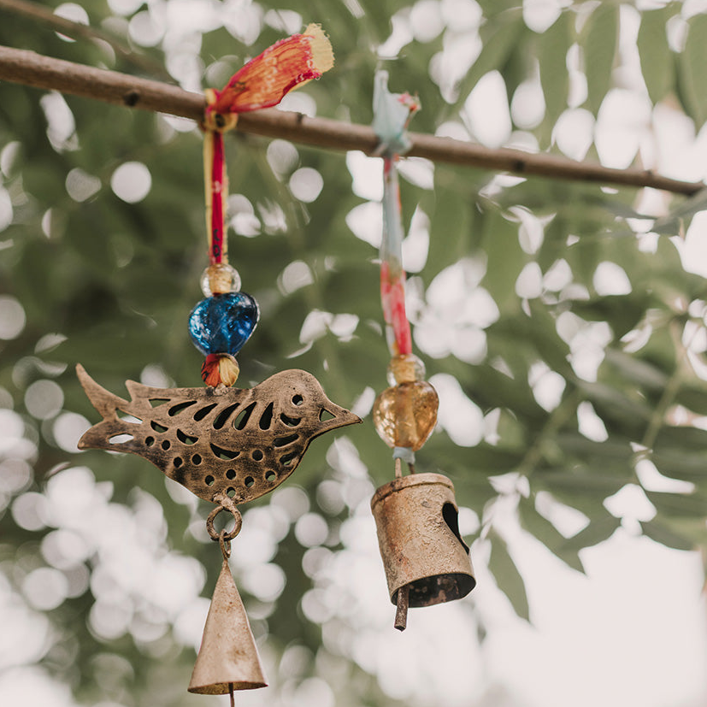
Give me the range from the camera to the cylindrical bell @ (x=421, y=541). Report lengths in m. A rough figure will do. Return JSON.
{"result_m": 0.42}
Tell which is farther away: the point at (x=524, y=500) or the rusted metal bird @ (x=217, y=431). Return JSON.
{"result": "point at (x=524, y=500)"}
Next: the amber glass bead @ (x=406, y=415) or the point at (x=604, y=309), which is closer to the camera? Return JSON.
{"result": "amber glass bead @ (x=406, y=415)"}
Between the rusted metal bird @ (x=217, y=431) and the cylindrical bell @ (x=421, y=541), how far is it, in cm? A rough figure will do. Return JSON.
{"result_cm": 8}
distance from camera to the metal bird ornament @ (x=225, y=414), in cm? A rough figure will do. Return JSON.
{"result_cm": 42}
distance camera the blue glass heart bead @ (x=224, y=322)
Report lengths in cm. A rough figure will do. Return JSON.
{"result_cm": 44}
